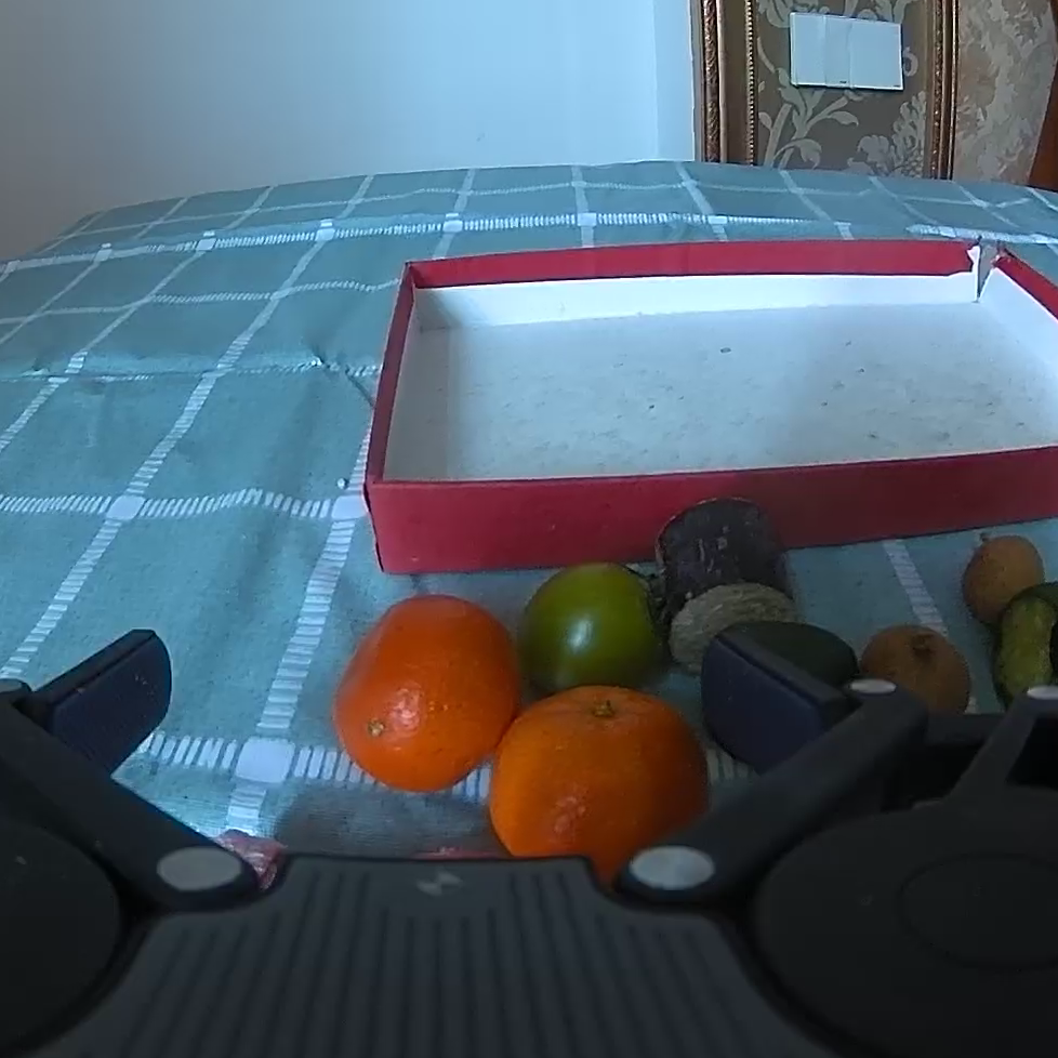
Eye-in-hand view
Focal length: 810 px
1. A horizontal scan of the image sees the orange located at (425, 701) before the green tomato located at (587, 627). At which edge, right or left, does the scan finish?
right
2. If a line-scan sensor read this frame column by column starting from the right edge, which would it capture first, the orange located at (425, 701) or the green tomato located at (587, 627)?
the green tomato
